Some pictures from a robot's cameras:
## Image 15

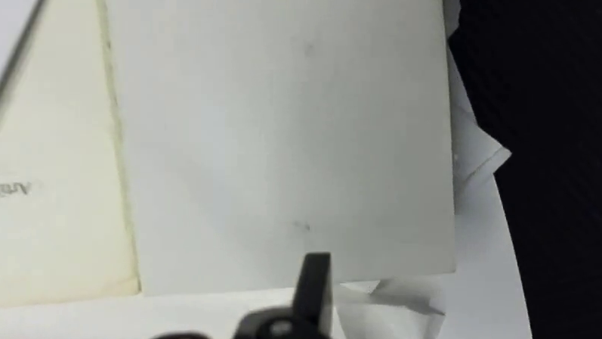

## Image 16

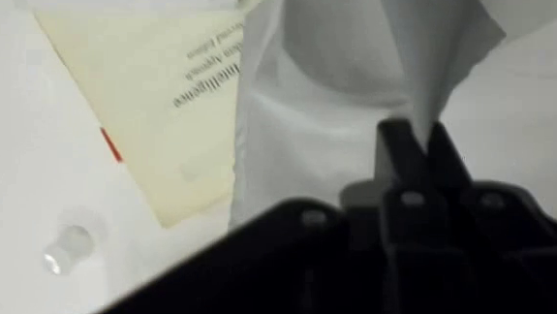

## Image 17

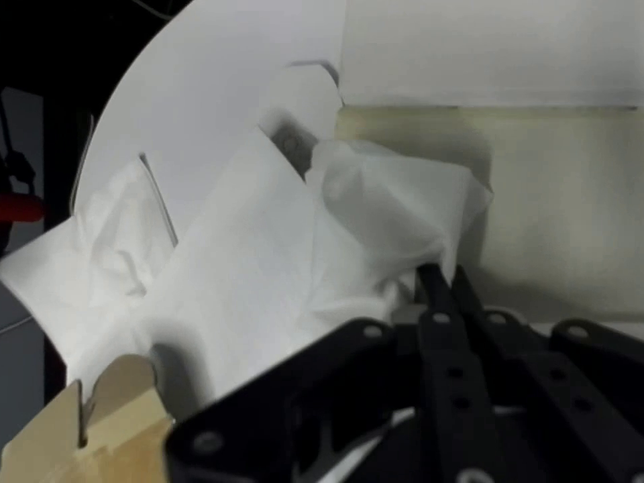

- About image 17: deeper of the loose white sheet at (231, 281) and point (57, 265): Point (57, 265).
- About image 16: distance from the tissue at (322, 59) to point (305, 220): 6.1 cm.
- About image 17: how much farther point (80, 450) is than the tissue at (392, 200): 4.7 cm.
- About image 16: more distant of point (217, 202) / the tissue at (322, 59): Point (217, 202).
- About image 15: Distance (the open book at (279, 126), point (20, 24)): 14.5 cm.
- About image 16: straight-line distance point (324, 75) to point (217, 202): 32.0 cm.
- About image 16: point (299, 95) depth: 17.1 cm.
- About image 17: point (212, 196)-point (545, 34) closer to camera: Point (545, 34).
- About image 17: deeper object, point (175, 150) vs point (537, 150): Point (175, 150).
